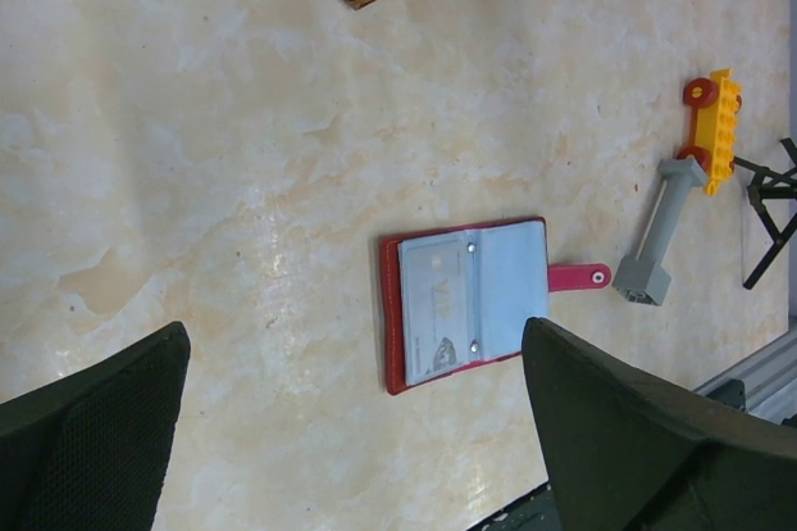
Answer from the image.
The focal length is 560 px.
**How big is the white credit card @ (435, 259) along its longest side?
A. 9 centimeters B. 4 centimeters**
A

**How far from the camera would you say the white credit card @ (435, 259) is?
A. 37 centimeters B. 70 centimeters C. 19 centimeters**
A

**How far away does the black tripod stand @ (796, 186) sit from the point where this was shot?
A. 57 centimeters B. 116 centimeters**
A

